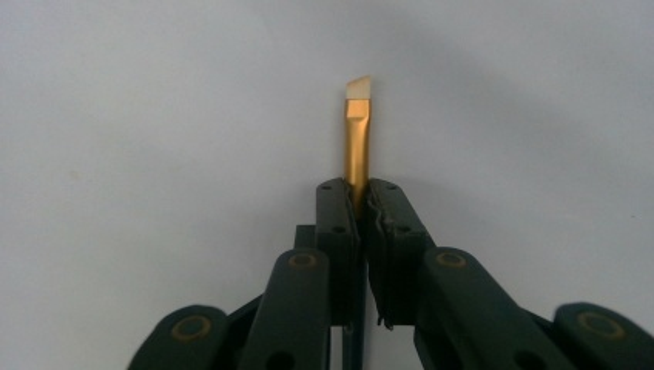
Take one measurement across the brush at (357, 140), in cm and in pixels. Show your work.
Physical size ~ 4.3 cm
Opposite edges: (357, 79), (357, 216)
Size in pixels = 216 - 79 = 137 px
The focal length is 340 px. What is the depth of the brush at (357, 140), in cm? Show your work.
Depth = focal length * physical size / size in pixels = 340 * 4.3 / 137 = 10.7 cm
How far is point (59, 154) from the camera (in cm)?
10.7
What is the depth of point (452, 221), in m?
0.111
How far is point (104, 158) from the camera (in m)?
0.107
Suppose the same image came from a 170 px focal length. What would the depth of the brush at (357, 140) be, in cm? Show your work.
Depth = focal length * physical size / size in pixels = 170 * 4.3 / 137 = 5.3 cm
